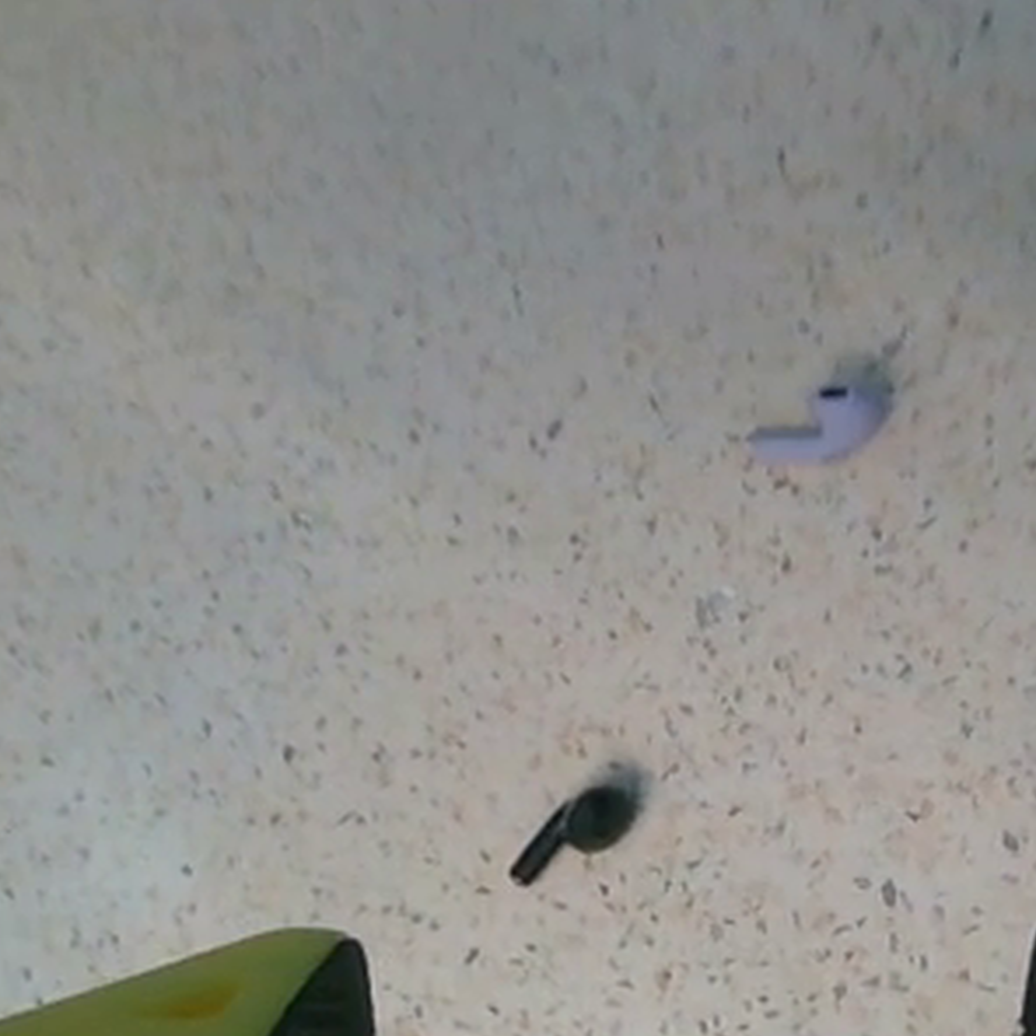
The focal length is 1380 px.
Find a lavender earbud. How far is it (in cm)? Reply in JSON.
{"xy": [848, 411], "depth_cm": 29.6}
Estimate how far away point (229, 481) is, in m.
0.377
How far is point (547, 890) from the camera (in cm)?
30.4
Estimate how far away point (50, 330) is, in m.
0.424
